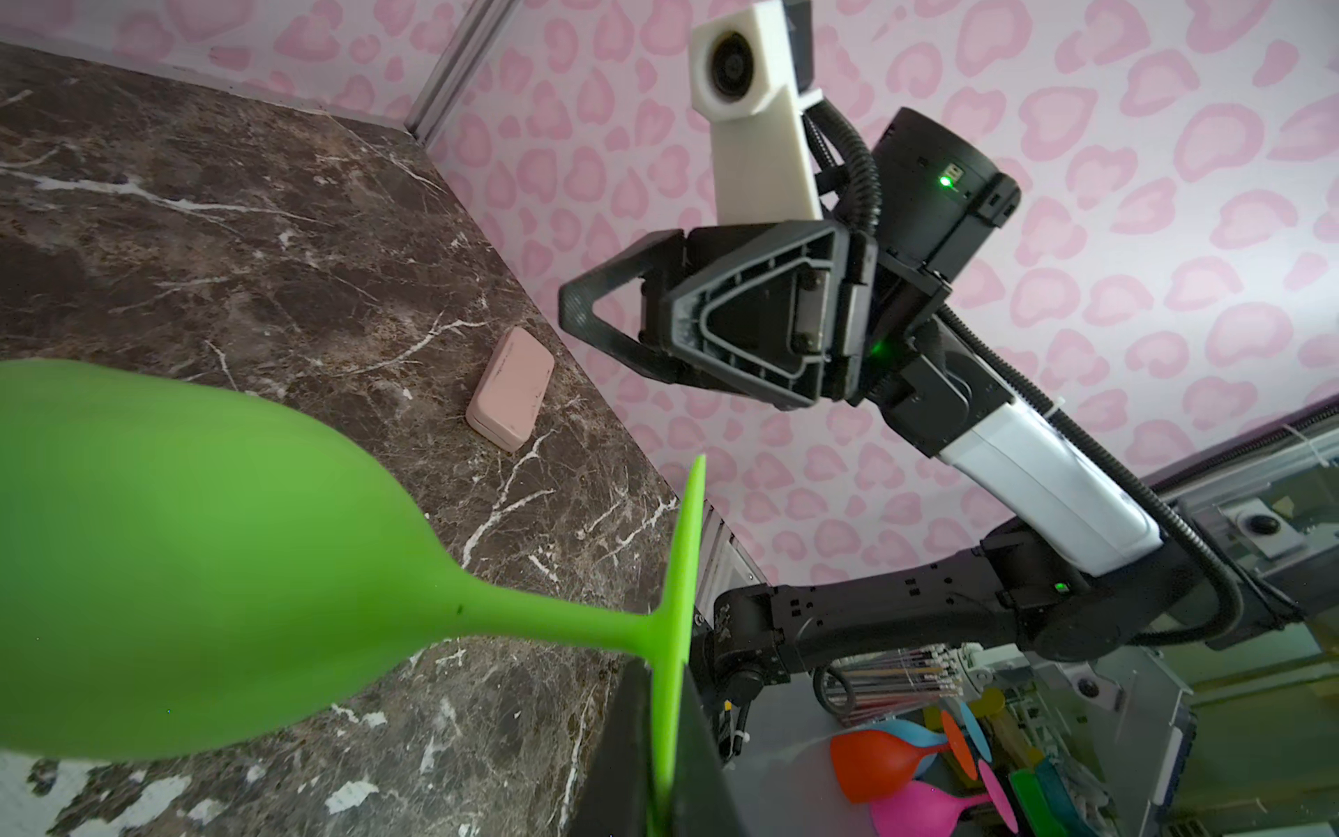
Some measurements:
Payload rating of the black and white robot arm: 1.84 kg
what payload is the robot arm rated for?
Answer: The robot arm is rated for 1.84 kg.
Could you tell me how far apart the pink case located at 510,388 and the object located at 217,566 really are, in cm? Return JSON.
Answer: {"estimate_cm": 44.8}
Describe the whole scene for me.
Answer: A smooth green item with a thin stem is held close to the camera over a dark marbled surface, with a small pink rounded block lying further back. A black and white robot arm with a gripper reaches in from the right, in front of a wall with pink heart-like shapes. More colourful items, including orange, pink and blue ones, sit at the lower right.
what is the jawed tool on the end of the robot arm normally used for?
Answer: Gripping and picking up objects.
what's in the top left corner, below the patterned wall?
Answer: It's a dark brown marbled surface with white veins.
